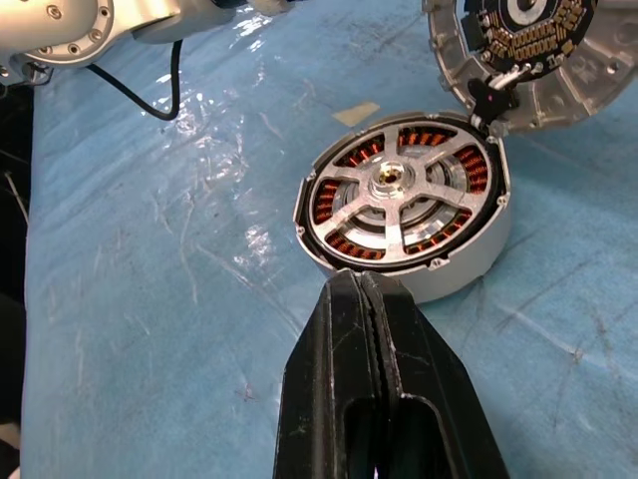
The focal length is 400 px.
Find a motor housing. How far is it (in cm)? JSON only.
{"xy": [469, 261], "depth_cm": 14.6}
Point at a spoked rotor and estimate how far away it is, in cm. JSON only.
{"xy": [396, 190], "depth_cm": 16.7}
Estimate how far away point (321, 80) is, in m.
0.316
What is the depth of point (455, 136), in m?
0.174
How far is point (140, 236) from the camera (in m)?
0.294
